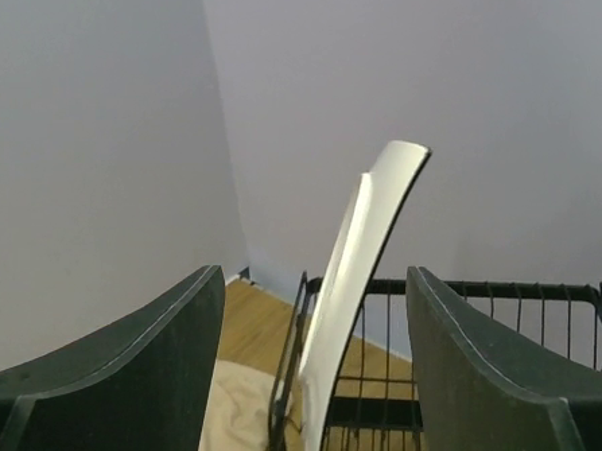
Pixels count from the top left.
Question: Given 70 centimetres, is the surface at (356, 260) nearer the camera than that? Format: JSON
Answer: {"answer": true}

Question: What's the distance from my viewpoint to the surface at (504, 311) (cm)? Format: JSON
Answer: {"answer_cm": 64.5}

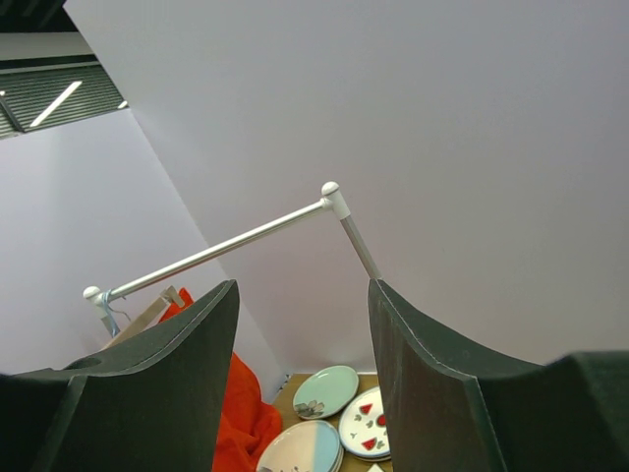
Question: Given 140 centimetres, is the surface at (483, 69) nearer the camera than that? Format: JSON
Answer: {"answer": true}

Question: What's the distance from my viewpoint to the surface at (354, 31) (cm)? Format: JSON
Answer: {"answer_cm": 70.4}

